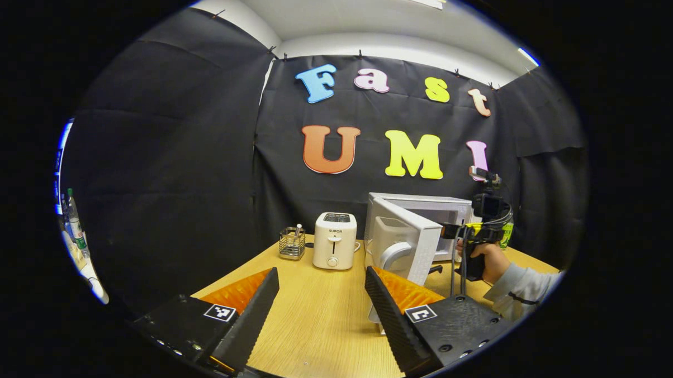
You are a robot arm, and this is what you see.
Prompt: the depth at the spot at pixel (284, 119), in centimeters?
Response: Approximately 90.9 centimeters

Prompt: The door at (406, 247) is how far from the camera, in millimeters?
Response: Approximately 211 millimeters

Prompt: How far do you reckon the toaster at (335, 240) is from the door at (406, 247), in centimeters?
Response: Approximately 27.3 centimeters

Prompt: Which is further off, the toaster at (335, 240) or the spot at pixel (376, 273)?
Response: The toaster at (335, 240)

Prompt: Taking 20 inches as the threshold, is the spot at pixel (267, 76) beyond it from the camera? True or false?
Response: True

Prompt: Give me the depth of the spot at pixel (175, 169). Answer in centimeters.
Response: Approximately 48.4 centimeters

